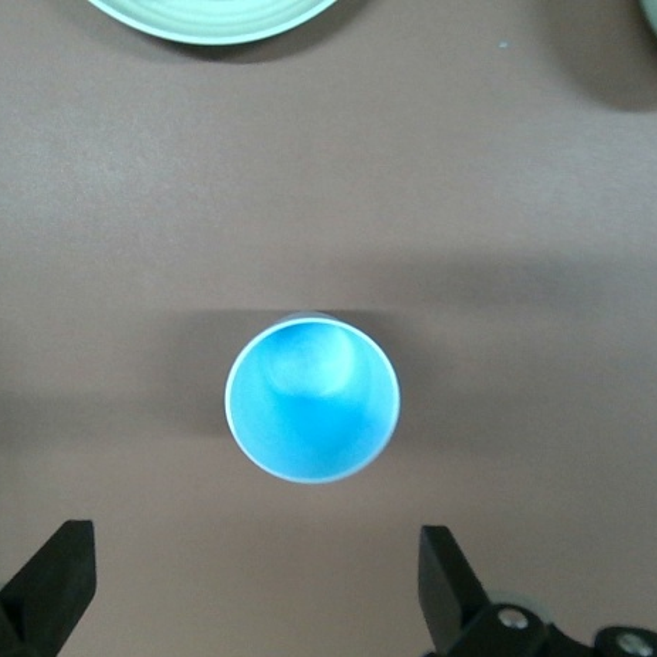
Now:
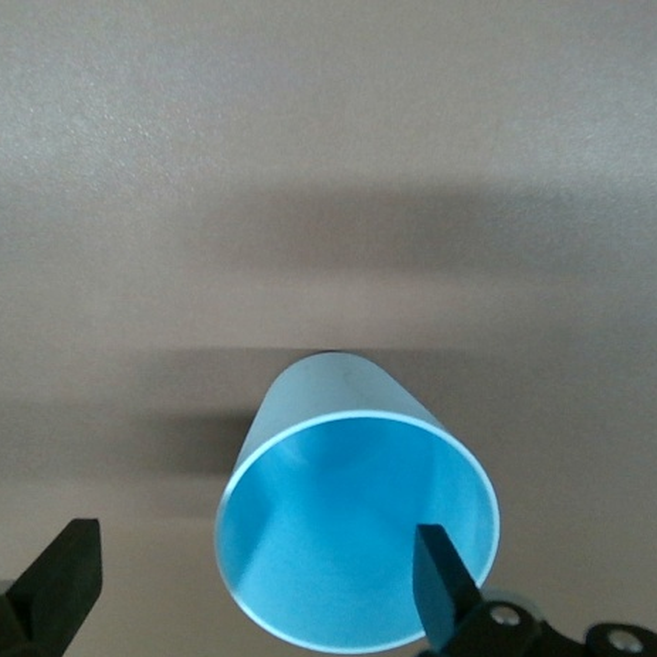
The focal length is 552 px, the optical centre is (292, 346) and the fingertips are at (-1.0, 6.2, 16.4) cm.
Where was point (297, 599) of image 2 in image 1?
[284, 453]
